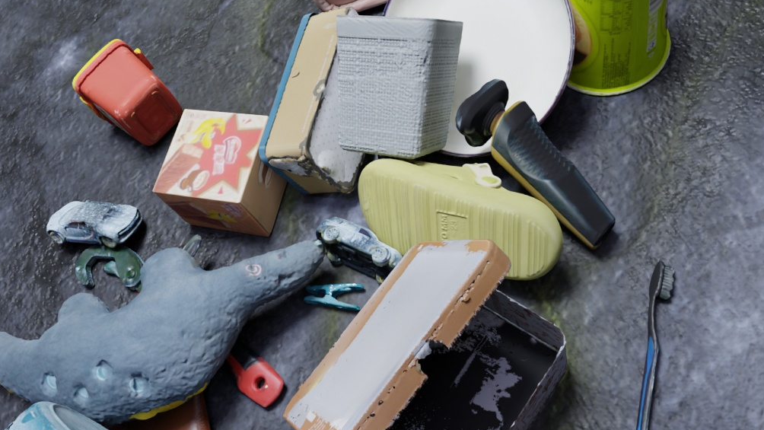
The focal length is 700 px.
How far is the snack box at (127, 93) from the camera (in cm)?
74.4
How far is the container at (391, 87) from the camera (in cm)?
61.2
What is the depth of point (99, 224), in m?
0.704
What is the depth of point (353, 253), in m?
0.613
